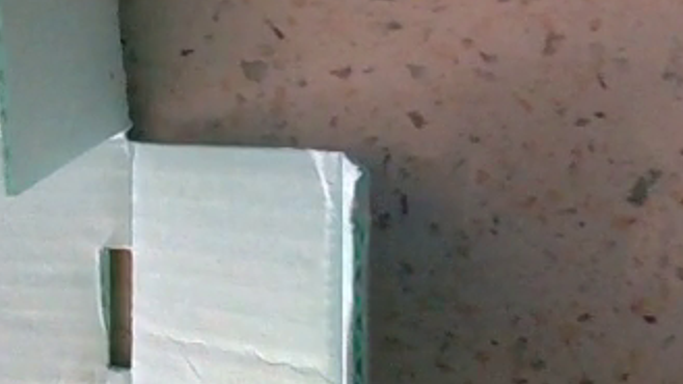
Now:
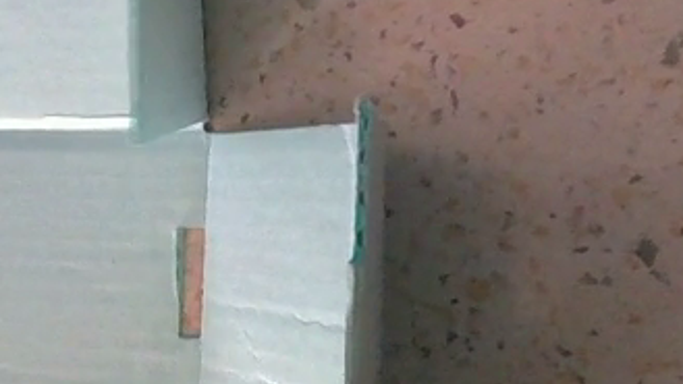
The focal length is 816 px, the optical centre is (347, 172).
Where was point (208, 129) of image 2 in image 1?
[132, 138]
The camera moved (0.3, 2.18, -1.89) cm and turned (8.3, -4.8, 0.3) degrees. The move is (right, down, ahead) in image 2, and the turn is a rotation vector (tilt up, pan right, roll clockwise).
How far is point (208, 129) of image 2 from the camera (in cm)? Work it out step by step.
In image 1: (132, 138)
Lens distortion: small
Without the rotation = (132, 138) rotated by (-8.3, 4.8, -0.3) degrees = (203, 257)
Shift in y = 257 - 129 = 128 px
Pixels from centre = 257 - 172 = 85 px
Depth = (focal length * move down - pixels from centre * move ahead) / shift = (816 * 2.18 - 85 * (-1.89)) / 128 = (1778.88 - (-160.65)) / 128 = 1939.53 / 128 = 15.2 cm
